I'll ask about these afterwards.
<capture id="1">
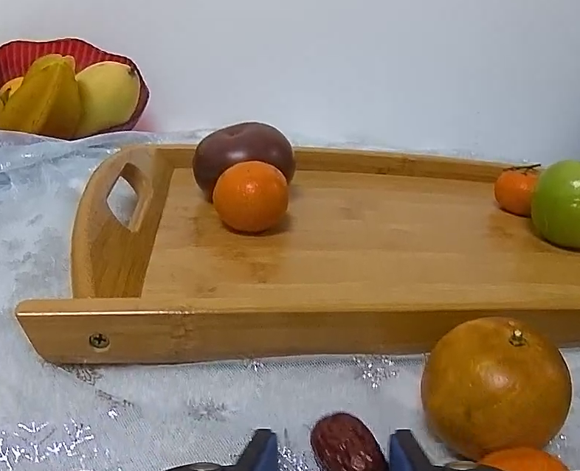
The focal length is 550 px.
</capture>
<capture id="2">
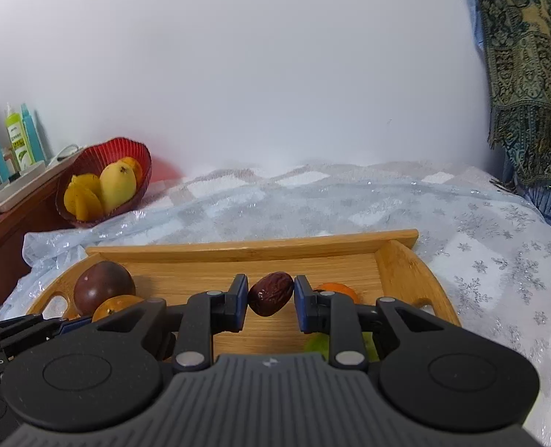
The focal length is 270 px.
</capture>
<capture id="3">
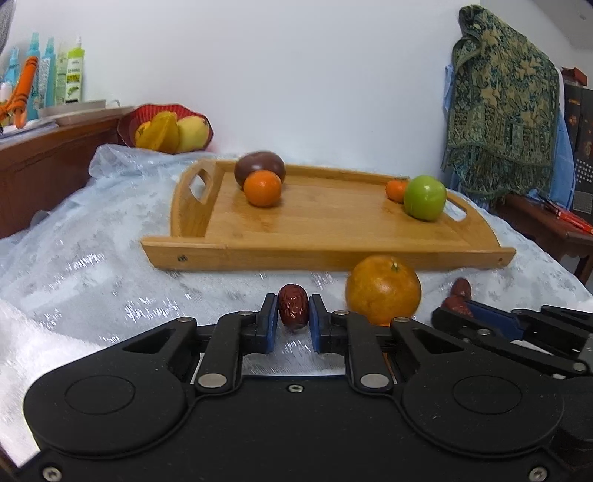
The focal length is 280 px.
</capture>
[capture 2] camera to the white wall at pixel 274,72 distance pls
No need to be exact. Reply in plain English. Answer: That's 462 millimetres.
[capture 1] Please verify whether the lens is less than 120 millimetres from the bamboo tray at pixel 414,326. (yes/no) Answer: No
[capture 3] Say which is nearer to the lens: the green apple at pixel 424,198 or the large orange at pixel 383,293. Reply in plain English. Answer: The large orange, by the look of it.
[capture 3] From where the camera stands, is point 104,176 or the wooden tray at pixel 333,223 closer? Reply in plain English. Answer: The wooden tray at pixel 333,223, by the look of it.
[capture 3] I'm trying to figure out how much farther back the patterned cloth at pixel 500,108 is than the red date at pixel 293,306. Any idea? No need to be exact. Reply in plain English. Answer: 494 millimetres more distance.
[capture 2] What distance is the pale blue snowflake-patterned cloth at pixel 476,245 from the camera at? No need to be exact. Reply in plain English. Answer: 239 millimetres, roughly.
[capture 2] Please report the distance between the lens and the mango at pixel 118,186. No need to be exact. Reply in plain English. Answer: Close to 408 millimetres.
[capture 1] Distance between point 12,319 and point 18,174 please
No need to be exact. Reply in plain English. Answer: It's about 230 millimetres.
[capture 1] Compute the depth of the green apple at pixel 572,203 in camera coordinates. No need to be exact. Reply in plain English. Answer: That's 317 millimetres.
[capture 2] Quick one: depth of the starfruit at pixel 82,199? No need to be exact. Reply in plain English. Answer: About 377 millimetres.
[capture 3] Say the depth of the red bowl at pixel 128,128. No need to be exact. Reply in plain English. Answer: Its depth is about 496 millimetres.
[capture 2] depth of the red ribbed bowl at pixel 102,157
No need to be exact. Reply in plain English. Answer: 516 millimetres, roughly.
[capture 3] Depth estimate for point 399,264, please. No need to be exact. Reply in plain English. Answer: Around 179 millimetres.
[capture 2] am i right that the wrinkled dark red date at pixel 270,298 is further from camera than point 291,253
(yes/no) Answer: No
